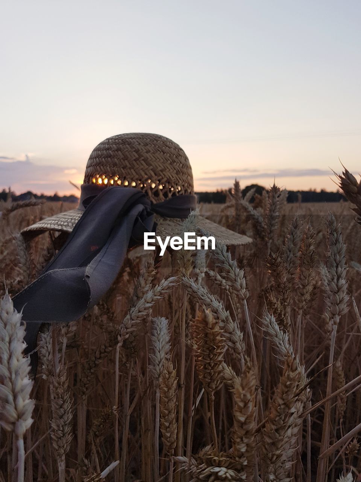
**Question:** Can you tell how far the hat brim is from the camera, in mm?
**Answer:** 944 millimeters

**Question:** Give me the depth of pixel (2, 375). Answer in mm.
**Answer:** 472 millimeters

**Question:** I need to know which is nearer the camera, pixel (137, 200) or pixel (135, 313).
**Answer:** pixel (135, 313)

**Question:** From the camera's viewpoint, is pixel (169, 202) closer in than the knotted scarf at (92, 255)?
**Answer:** nope

